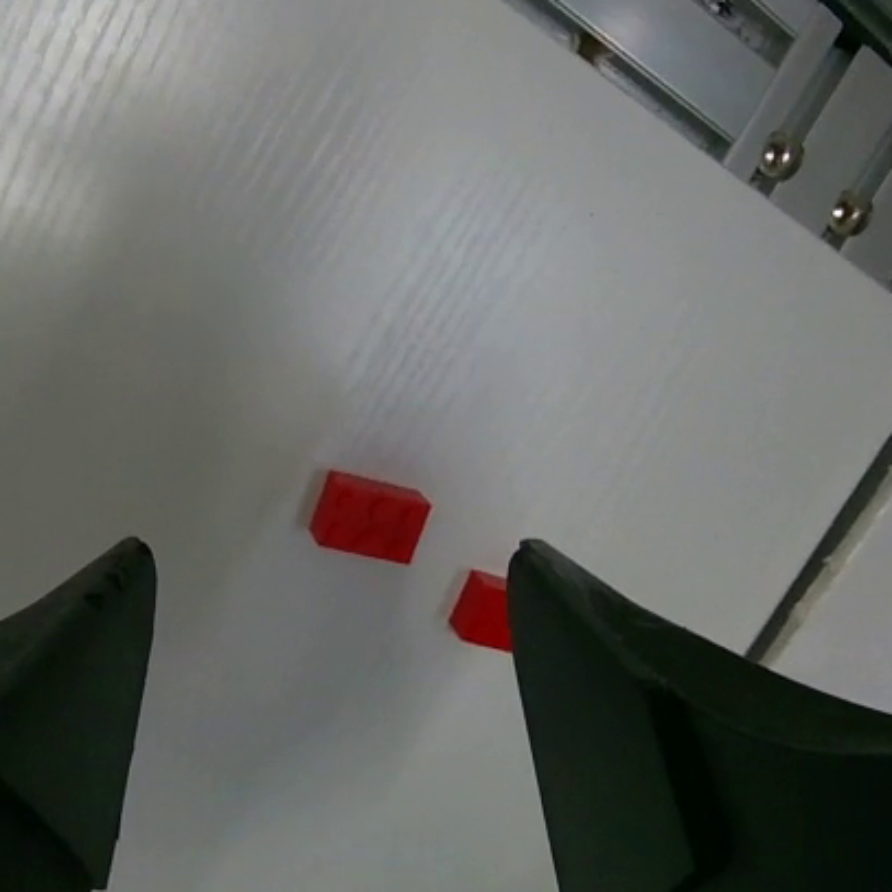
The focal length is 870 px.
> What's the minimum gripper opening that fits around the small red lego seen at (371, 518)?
1.7 centimeters
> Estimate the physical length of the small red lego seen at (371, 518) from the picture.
2.5 centimeters
